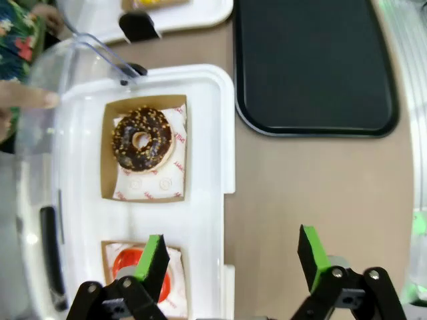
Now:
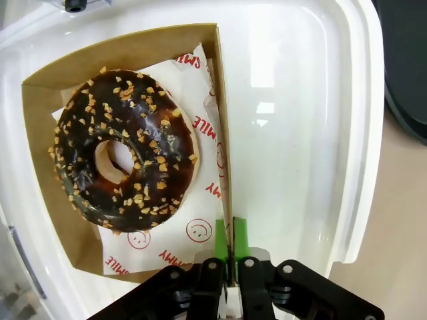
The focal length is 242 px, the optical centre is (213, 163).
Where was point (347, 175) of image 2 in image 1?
[222, 145]
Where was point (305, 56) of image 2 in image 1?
[206, 103]
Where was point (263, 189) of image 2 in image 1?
[191, 156]
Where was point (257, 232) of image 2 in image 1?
[189, 178]
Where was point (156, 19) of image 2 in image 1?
[153, 91]
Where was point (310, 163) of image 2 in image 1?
[210, 145]
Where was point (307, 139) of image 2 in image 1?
[208, 134]
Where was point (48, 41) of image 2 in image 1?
[106, 95]
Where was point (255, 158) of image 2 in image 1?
[187, 143]
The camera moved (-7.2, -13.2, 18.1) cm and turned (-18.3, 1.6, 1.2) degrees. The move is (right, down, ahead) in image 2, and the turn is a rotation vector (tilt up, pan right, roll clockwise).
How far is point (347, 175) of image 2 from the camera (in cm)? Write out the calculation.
In image 1: (222, 145)
Lens distortion: too large to triangulate
Depth ≈ 12.0 cm
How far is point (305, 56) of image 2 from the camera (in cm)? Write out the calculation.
In image 1: (206, 103)
Lens distortion: too large to triangulate
Depth ≈ 11.8 cm
